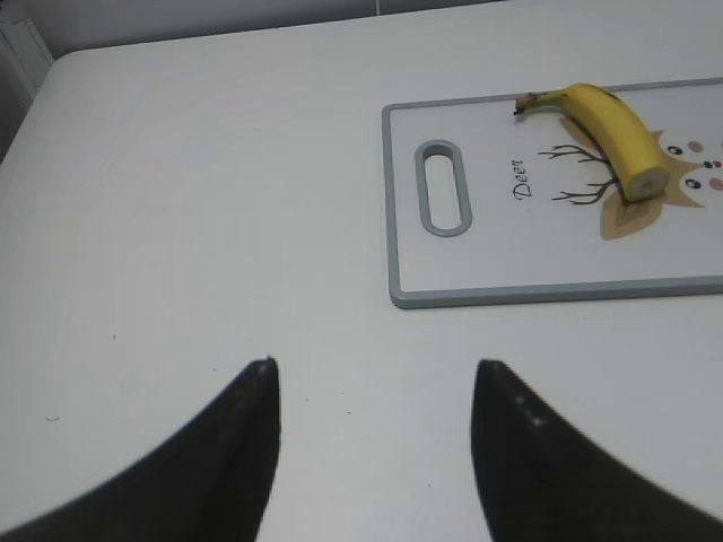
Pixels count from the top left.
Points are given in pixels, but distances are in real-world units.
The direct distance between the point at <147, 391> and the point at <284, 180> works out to 20.8 cm.
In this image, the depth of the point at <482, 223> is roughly 43.3 cm.
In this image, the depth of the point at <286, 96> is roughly 56.6 cm.
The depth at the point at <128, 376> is 38.1 cm.
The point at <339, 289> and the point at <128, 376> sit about 15.6 cm from each other.
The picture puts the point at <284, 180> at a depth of 48.9 cm.
